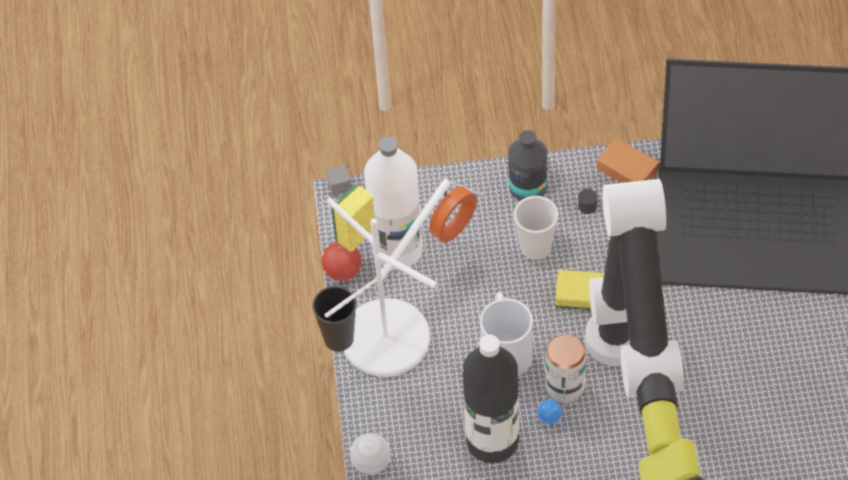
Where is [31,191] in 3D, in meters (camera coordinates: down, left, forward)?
(-0.111, 0.900, 5.251)

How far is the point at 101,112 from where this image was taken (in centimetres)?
536.9

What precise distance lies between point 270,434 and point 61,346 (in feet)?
1.71

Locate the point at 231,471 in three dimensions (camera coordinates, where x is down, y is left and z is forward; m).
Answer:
(0.488, 0.406, 4.828)

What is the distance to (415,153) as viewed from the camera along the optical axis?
17.278ft

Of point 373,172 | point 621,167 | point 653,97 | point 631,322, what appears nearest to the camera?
point 631,322

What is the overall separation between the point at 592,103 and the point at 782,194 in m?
1.33

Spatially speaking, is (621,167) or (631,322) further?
(621,167)

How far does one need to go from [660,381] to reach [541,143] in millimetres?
717

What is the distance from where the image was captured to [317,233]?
5.15 meters

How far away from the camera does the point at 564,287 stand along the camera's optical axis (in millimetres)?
3931

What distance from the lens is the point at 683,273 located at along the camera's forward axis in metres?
3.96

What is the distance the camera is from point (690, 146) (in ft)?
13.29

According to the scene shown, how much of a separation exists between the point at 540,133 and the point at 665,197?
4.127ft

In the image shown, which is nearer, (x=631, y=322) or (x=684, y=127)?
(x=631, y=322)

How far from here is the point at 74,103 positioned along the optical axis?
5387 millimetres

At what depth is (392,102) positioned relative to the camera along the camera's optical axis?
5351 mm
